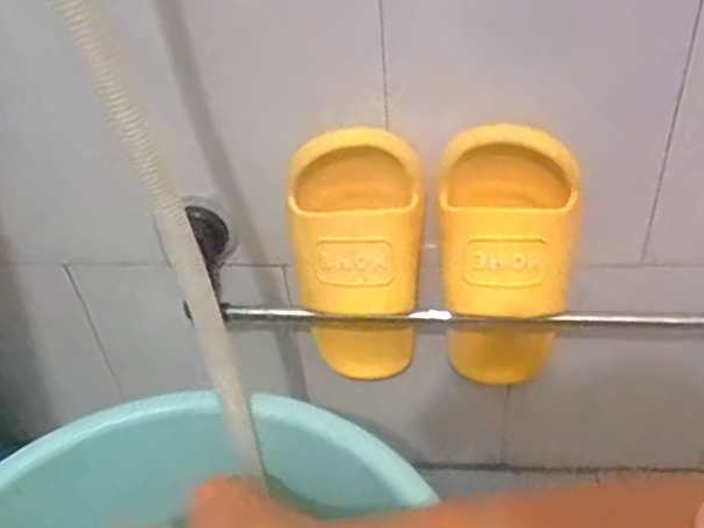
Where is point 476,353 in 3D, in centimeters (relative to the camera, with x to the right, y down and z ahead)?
(11.1, 8.0, 60.5)

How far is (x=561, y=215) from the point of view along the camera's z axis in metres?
0.484

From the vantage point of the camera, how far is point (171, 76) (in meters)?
0.495

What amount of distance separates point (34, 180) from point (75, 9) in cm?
32.7

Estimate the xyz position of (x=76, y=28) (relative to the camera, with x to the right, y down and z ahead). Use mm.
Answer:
(-115, -98, 288)

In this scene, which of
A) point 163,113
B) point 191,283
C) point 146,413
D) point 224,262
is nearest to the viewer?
point 191,283

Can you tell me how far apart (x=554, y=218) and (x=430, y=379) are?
26.5cm

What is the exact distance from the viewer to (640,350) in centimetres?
63.6

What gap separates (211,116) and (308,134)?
7.3 centimetres

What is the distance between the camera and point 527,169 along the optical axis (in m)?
0.475

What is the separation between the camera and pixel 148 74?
0.495 meters

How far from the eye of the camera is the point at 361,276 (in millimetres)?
503

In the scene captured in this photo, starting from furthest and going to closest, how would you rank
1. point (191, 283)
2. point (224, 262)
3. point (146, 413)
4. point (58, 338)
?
point (58, 338)
point (224, 262)
point (146, 413)
point (191, 283)

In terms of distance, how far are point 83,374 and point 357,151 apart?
40.2 centimetres

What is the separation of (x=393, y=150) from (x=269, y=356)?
266 mm

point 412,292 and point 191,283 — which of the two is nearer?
point 191,283

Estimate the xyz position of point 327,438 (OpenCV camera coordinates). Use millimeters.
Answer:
(-14, 105, 413)

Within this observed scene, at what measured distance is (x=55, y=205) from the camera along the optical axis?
0.587 metres

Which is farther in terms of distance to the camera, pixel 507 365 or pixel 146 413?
pixel 507 365

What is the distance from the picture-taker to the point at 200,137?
52.2 centimetres

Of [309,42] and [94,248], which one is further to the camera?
[94,248]

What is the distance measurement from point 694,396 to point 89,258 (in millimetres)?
579

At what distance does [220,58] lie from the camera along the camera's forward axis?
1.588 feet
